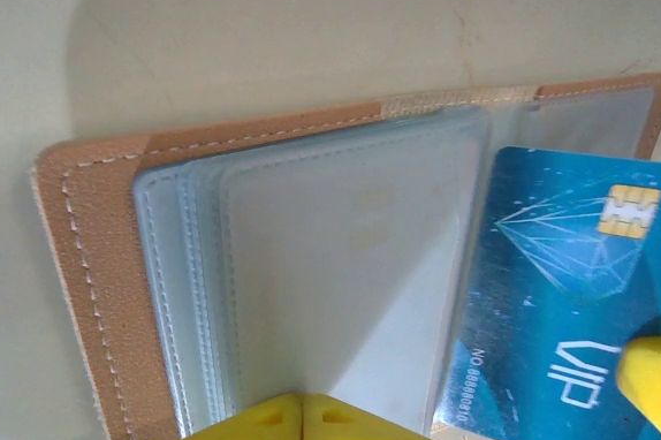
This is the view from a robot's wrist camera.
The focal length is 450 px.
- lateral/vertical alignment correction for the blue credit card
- The horizontal and vertical correction to target the blue credit card is 58 mm right and 14 mm up.
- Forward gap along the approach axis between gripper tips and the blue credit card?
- For the fingertips to be even with the blue credit card, the arm must advance 21 mm.
